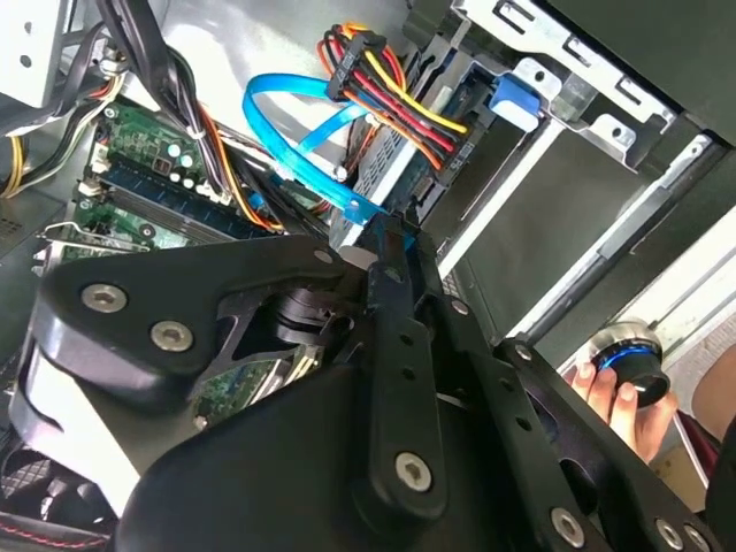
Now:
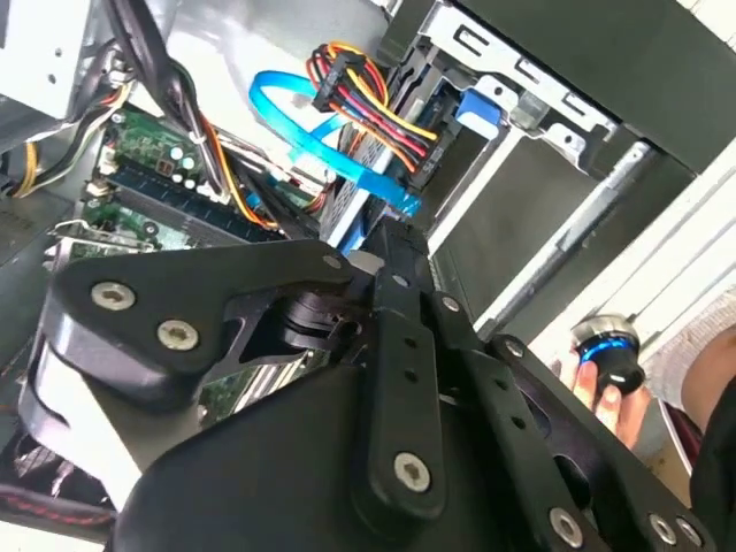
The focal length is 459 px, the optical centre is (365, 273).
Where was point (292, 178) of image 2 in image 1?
[298, 177]
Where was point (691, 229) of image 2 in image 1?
[720, 231]
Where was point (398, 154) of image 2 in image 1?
[421, 149]
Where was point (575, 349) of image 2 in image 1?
[594, 356]
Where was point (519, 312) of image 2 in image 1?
[554, 325]
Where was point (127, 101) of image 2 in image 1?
[120, 94]
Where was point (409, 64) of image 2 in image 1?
[429, 52]
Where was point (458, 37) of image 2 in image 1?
[498, 11]
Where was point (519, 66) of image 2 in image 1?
[567, 45]
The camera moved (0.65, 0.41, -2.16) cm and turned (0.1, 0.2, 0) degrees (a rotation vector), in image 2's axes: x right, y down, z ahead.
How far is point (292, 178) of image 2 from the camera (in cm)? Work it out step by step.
In image 1: (298, 177)
Lens distortion: small
Without the rotation = (298, 177) rotated by (-0.1, -0.2, 0) degrees = (296, 178)
Parallax in x = 296 - 292 = 4 px, too small to triangulate
Depth by eye ≈ 32.8 cm
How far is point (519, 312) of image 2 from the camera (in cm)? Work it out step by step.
In image 1: (554, 325)
Lens distortion: small
Without the rotation = (554, 325) rotated by (-0.1, -0.2, 0) degrees = (552, 326)
Parallax in x = 552 - 519 = 33 px
Pixels from centre = 552 - 365 = 187 px
Depth = (focal length · move right - pixels from centre · move ahead) / parallax = (459 · 0.65 - 187 · (-2.16)) / 33 = (298.35 - (-403.92)) / 33 = 702.27 / 33 = 21.3 cm
